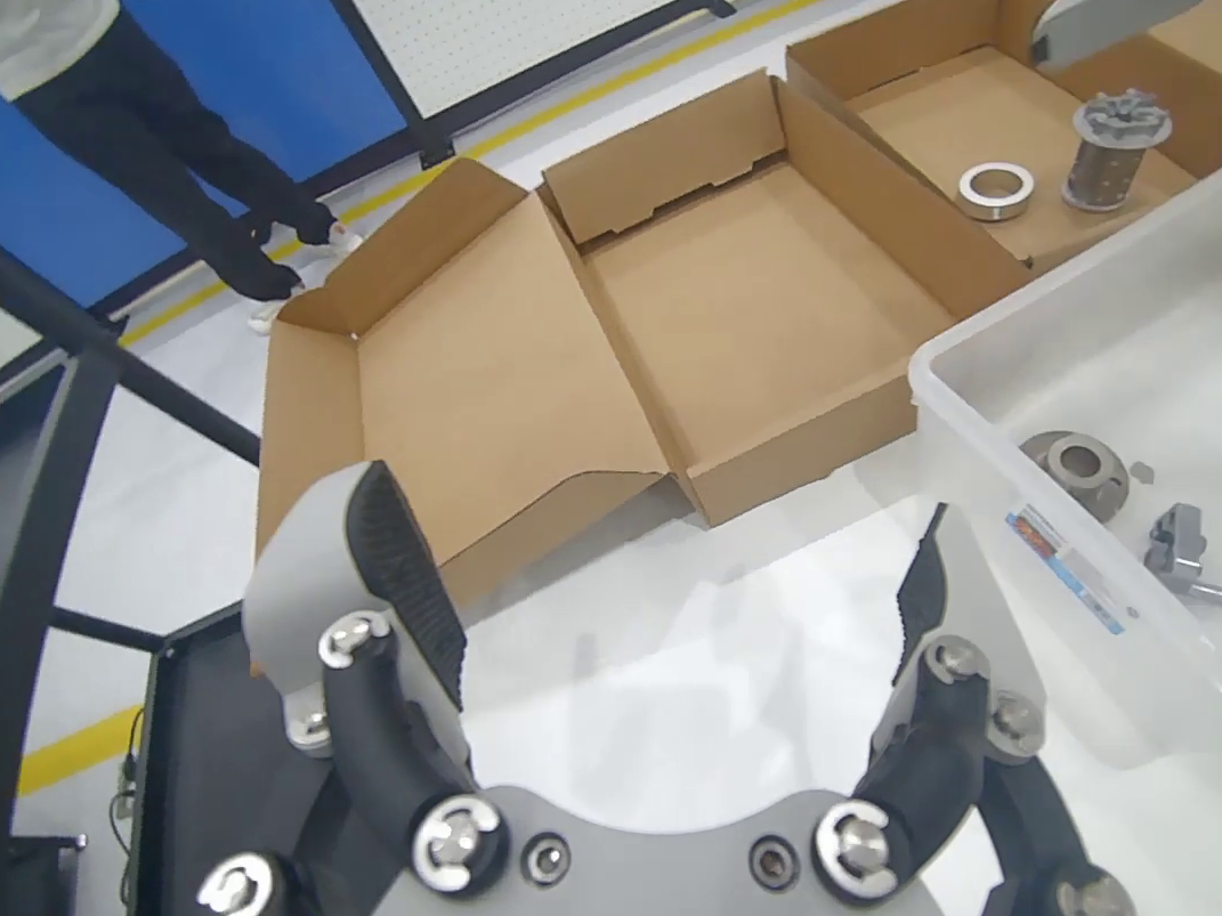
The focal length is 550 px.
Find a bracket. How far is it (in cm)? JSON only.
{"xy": [1183, 561], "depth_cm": 23.6}
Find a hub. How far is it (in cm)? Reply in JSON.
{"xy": [1078, 467], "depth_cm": 27.9}
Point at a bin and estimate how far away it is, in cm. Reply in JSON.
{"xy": [1053, 332], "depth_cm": 26.9}
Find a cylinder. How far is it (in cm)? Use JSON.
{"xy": [1109, 150], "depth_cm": 32.1}
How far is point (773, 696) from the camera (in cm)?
27.6
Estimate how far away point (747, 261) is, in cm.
41.2
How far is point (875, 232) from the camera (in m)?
0.383
